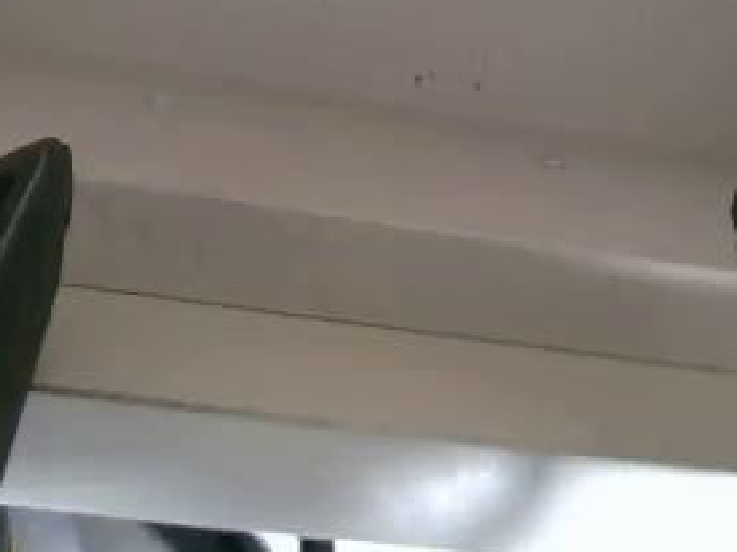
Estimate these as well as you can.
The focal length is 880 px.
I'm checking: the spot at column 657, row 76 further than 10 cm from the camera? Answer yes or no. Yes.
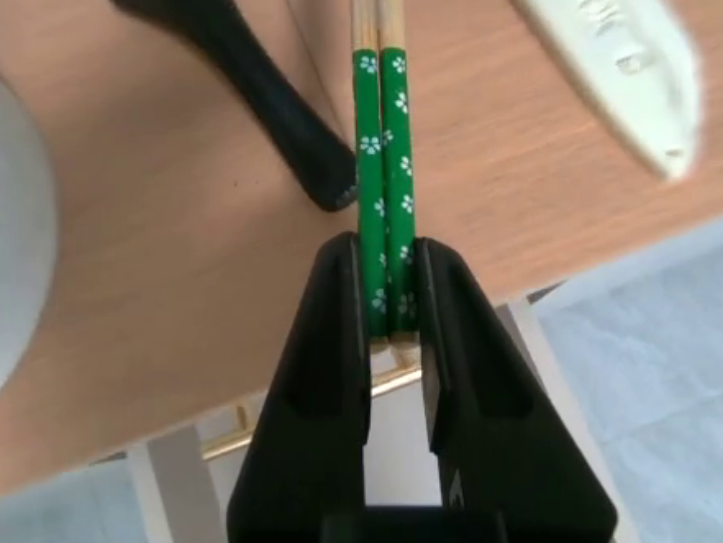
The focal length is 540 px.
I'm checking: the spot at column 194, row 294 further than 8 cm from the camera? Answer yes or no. Yes.
